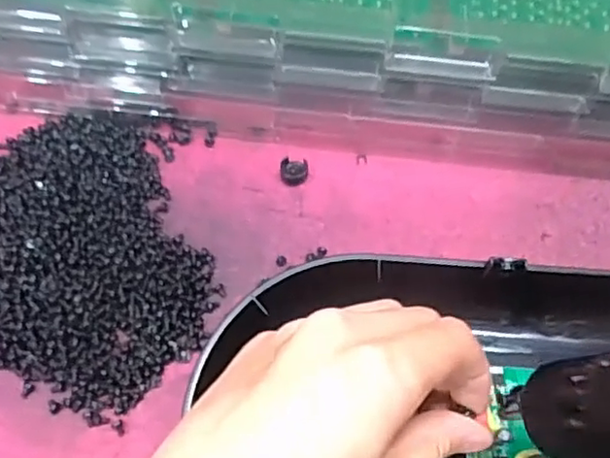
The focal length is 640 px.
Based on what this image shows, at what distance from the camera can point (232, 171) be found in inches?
13.32

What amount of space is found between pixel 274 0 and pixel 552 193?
0.178 metres

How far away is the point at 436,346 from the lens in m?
0.211

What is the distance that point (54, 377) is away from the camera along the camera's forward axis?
11.04 inches

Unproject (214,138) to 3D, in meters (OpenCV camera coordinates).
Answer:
(-0.049, -0.049, 0.350)

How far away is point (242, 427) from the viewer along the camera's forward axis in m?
0.200

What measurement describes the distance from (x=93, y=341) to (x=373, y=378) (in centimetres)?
14.7

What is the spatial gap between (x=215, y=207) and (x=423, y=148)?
0.118 meters

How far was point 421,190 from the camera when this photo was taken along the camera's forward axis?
341 millimetres

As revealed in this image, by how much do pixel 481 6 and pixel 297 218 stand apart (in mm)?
143

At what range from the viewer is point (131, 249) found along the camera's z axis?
1.009ft

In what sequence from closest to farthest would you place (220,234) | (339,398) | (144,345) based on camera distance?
(339,398), (144,345), (220,234)

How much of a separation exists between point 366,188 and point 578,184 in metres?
0.116

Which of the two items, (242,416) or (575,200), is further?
(575,200)

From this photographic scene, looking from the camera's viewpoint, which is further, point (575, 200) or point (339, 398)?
point (575, 200)

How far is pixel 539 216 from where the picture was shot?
338 millimetres

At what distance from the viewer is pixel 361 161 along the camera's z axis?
1.136ft

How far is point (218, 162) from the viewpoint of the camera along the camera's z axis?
1.117ft

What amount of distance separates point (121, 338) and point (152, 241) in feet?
0.166

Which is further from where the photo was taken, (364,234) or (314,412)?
(364,234)

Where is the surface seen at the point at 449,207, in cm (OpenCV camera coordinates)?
(7.6, -1.1, 33.8)

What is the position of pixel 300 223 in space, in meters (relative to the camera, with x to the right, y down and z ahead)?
(-0.002, -0.003, 0.327)

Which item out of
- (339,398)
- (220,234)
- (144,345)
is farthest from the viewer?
(220,234)
